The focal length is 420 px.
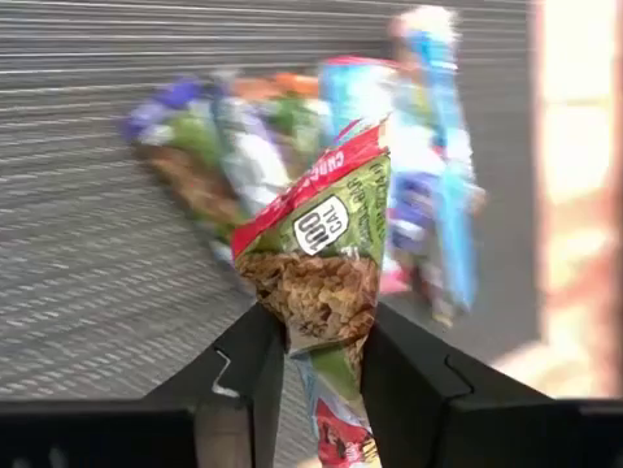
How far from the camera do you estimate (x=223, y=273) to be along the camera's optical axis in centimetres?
23.0

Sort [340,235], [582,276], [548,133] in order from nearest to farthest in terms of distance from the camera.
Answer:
[340,235] < [548,133] < [582,276]

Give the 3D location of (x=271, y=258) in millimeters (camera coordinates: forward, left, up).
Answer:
(89, 9, -5)

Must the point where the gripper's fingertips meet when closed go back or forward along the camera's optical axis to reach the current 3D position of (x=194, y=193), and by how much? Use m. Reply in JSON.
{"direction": "forward", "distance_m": 0.082}

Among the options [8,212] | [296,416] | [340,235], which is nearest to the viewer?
[340,235]

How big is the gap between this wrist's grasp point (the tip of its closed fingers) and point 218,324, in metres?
0.136

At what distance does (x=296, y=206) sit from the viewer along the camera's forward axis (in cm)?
8.7

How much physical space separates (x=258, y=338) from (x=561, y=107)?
1.310 ft

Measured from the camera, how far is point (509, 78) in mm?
340

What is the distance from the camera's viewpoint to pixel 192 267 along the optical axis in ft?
0.722

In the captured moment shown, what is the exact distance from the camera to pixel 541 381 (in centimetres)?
41.3

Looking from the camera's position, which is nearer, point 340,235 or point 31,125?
point 340,235

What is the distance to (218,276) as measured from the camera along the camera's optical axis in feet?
0.749

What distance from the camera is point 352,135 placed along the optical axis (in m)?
0.090

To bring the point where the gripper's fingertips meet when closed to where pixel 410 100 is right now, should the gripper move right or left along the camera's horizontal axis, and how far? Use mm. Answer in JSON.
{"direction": "right", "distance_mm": 51}

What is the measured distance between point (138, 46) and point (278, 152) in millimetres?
84

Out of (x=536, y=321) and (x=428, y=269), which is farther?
(x=536, y=321)

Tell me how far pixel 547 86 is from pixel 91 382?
40.0cm

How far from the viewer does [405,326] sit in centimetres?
8.6

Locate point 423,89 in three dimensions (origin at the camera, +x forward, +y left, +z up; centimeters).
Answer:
(24.1, -6.2, 8.1)

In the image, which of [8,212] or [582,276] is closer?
[8,212]

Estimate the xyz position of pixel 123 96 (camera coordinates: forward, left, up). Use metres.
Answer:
(0.193, 0.089, 0.065)

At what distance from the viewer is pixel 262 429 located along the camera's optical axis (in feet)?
0.226

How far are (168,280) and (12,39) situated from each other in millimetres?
127

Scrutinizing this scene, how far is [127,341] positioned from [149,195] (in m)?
0.075

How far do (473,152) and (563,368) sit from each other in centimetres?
25.5

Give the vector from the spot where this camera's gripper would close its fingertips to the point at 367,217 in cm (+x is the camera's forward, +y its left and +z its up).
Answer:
(-2.2, -1.0, 2.3)
